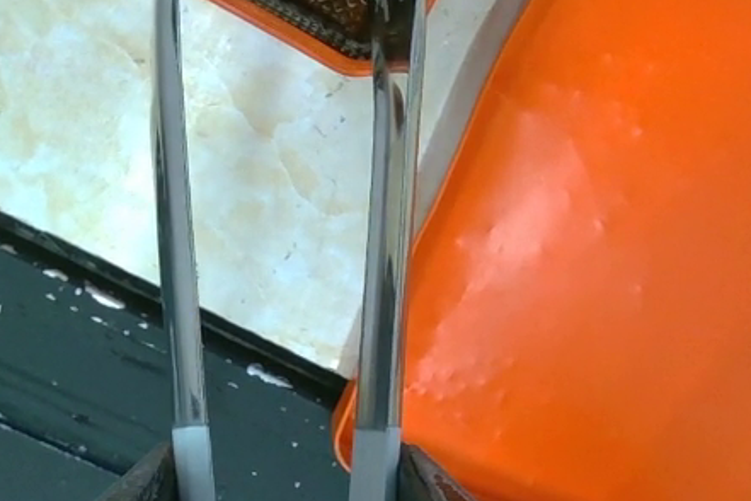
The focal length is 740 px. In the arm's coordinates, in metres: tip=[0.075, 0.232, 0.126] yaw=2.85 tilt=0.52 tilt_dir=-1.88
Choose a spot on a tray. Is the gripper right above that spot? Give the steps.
Tray: pixel (719, 297)
Where the gripper would land: (294, 300)
Gap right in the image ≈ 0.151 m
Gap up in the image ≈ 0.002 m
Image right, in the arm's axes = (cos(yaw), sin(yaw)) = (cos(2.85), sin(2.85)) = (-0.958, 0.287)
Image up, in the arm's axes = (-sin(yaw), cos(yaw)) = (-0.287, -0.958)
Move = gap right × image right + gap up × image up = 0.151 × (-0.958, 0.287) + 0.002 × (-0.287, -0.958) = (-0.145, 0.041) m
New position = tip + move = (0.075, 0.232) + (-0.145, 0.041) = (-0.070, 0.273) m
Length of the move = √((-0.145)² + 0.041²) = 0.151 m
Lined up (within 0.02 m)? 0.151 ≥ 0.02, so no
